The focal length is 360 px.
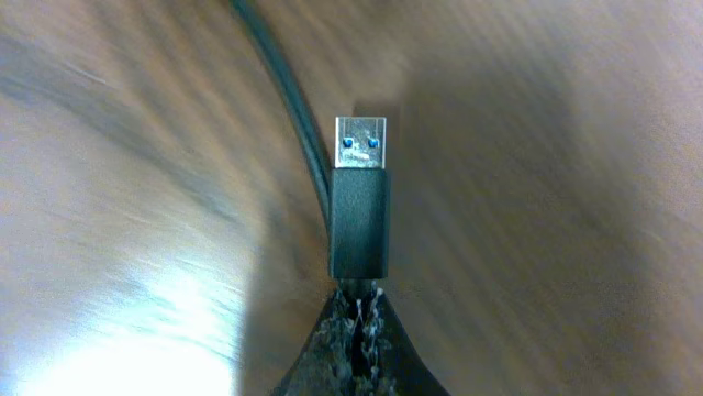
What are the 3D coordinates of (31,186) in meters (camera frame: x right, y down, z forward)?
(-0.082, -0.003, 0.091)

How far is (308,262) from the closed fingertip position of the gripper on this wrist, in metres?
0.020

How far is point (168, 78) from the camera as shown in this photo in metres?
0.097

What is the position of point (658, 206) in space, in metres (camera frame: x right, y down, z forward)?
(0.101, 0.003, 0.115)

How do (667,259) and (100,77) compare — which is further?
(667,259)

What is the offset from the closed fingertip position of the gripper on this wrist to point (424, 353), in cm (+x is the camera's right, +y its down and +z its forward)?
(2.2, 1.0, 0.7)

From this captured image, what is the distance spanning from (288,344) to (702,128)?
15.1 centimetres

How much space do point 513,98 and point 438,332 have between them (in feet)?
0.244

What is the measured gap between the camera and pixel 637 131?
11.5 cm

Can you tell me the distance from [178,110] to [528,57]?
0.348ft

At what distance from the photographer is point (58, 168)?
0.301 ft

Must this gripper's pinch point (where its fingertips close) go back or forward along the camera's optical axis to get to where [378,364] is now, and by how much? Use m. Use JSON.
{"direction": "back", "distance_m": 0.033}

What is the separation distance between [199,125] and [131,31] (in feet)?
0.103

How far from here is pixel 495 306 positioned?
0.106m

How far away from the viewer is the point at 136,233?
0.094 meters

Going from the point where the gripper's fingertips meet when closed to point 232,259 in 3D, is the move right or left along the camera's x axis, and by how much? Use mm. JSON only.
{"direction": "left", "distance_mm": 31}

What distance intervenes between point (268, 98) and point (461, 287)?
0.256ft

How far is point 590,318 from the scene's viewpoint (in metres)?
0.110

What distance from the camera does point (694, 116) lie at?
0.118m

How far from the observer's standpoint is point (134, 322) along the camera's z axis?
3.64 inches

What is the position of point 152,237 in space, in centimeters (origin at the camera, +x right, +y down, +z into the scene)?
(-5.2, 1.1, 9.4)

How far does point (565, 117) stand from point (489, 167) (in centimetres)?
3.1

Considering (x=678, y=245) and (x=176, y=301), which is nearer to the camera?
(x=176, y=301)

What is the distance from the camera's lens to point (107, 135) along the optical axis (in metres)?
0.094
